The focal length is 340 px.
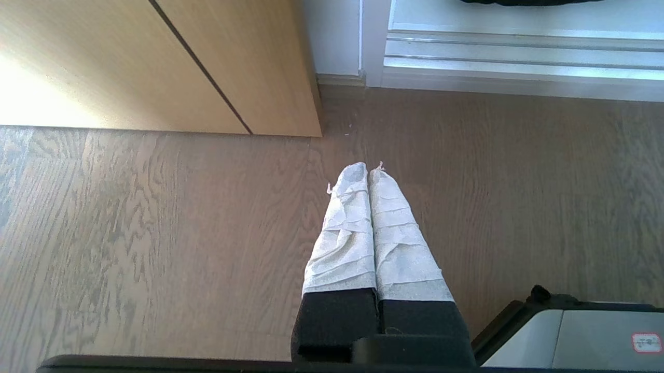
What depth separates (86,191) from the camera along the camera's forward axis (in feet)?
2.458

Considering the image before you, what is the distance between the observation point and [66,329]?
2.264ft

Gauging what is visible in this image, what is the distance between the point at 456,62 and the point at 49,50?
701 mm

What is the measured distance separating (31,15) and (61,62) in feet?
0.339

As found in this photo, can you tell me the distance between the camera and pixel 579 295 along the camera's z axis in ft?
2.155

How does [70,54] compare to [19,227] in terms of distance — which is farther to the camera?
[19,227]

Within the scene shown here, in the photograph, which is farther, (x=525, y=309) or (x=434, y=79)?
(x=434, y=79)

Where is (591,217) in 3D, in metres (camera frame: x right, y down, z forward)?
(0.531, 0.054, 0.688)

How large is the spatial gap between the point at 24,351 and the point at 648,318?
41.56 inches

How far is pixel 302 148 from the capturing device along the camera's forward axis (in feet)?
2.457

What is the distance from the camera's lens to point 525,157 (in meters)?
0.723

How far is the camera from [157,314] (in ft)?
2.255

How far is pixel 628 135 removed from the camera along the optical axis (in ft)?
2.374

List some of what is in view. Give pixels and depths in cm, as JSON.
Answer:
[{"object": "light wood cabinet", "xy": [233, 61], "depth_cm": 47.4}, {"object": "grey-brown wood-grain floor", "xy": [155, 233], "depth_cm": 72.2}]

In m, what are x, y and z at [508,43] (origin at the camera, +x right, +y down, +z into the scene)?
(0.372, -0.312, 0.708)

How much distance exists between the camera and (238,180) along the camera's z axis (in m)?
0.740

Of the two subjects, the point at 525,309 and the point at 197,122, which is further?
the point at 197,122

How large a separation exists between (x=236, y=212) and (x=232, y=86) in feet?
0.930
